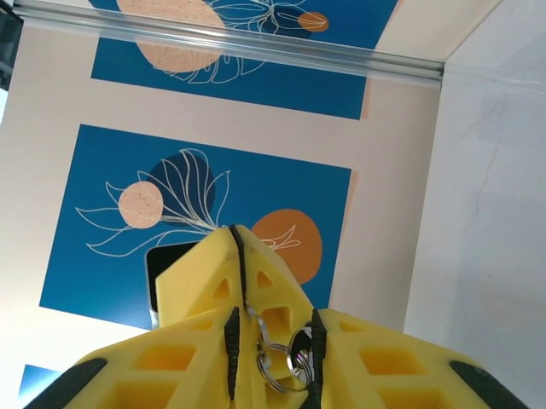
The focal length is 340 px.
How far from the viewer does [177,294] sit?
104mm

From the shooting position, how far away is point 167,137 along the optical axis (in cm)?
74.2

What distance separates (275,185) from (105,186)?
380mm

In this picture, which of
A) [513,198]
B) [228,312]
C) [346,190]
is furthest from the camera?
[346,190]

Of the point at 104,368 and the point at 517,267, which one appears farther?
the point at 517,267

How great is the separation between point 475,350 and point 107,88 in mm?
837

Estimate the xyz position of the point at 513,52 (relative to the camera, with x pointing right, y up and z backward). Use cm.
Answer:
(30.3, 19.1, -41.6)

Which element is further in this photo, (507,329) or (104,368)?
(507,329)

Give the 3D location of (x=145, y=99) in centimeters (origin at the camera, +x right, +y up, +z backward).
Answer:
(-28.3, 23.7, -75.2)

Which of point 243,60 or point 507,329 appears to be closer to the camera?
point 507,329

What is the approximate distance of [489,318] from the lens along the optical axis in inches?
14.49

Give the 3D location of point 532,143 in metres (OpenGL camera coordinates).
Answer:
(0.274, 0.064, -0.348)

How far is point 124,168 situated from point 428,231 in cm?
63.4

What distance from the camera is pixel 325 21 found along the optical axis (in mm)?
631

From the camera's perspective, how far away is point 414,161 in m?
0.700

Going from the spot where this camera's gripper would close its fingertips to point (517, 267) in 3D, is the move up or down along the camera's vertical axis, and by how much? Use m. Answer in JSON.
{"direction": "down", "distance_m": 0.030}

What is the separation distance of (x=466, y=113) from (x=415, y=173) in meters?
0.200

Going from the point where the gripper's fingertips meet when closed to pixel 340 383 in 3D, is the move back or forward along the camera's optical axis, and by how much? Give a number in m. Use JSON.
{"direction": "back", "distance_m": 0.034}

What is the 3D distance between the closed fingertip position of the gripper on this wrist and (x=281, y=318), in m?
0.017

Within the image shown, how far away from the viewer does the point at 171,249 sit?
0.198 m

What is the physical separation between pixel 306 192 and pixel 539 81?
42.7 centimetres

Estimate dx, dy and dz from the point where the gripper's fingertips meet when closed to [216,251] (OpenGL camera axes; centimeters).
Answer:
(-1.8, 1.9, -0.9)

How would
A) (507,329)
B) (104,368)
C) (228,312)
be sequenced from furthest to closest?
1. (507,329)
2. (228,312)
3. (104,368)

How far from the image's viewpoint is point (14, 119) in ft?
2.537

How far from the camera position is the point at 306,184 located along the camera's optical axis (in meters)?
0.713

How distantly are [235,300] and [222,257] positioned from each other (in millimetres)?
14

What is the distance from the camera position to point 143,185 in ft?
2.418
